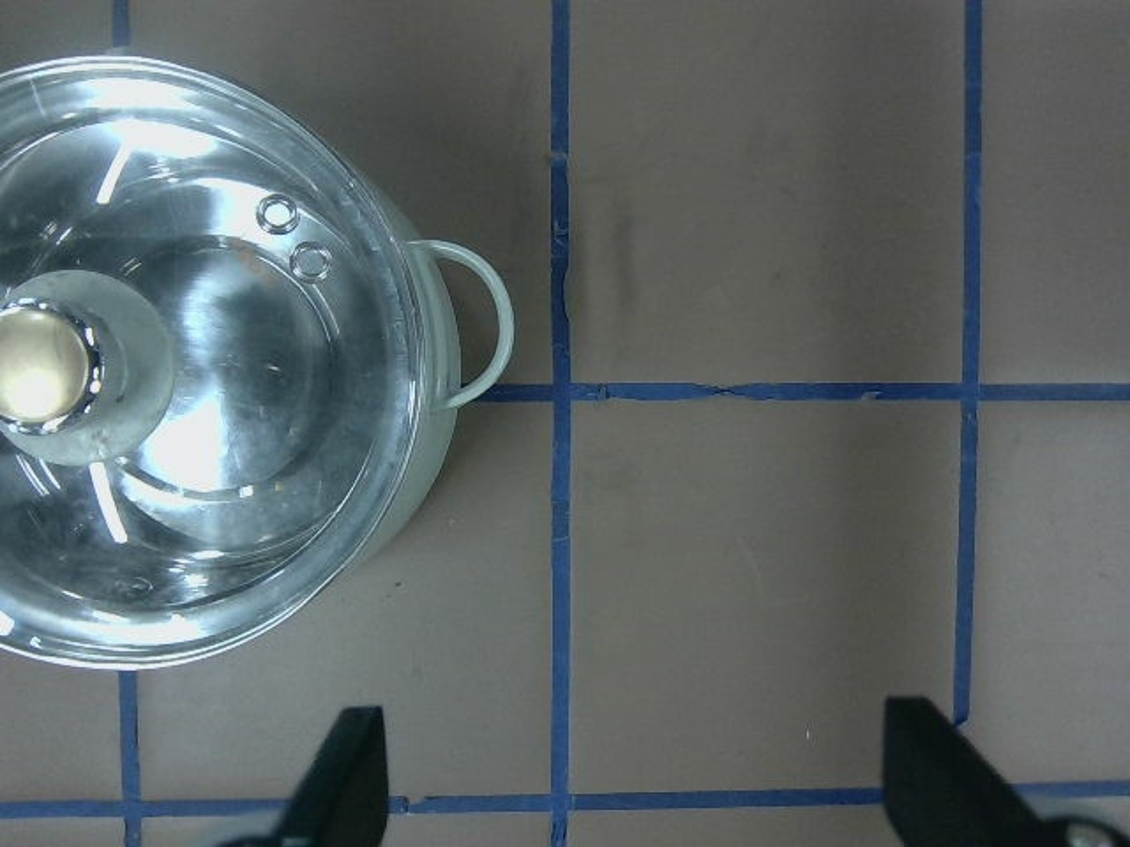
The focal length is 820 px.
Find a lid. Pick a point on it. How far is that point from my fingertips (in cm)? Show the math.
Where the fingertips would meet: at (629, 719), depth: about 16.0 cm
Lid: at (214, 352), depth: about 40.1 cm
Ahead = object depth - fingertip depth = 40.1 - 16.0 = 24.1 cm
Right of the fingertips: about -18.5 cm
Down from the fingertips: about -9.3 cm
Distance = sqrt(ahead^2 + right^2 + down^2) = sqrt(24.1^2 + (-18.5)^2 + (-9.3)^2) = 31.8 cm
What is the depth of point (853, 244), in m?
0.465
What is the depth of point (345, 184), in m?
0.326
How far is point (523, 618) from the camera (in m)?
0.468
